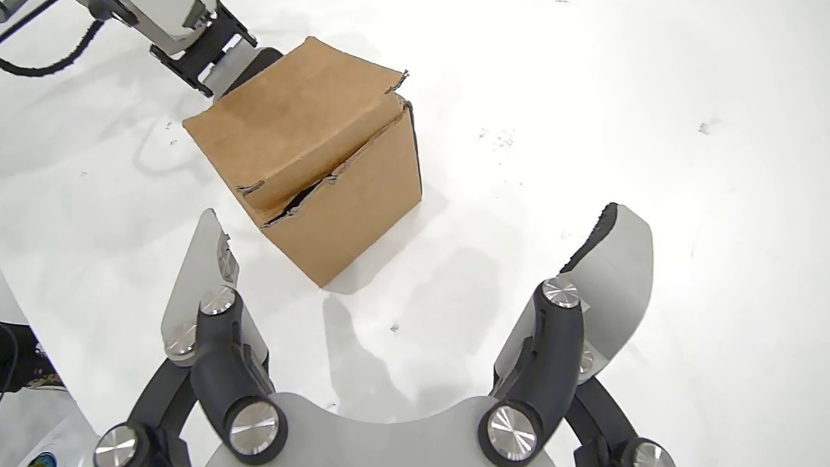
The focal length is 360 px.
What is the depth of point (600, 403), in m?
0.076
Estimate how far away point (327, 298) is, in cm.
19.8
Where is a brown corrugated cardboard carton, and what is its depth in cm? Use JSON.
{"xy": [313, 147], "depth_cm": 13.1}
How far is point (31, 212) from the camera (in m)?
0.257
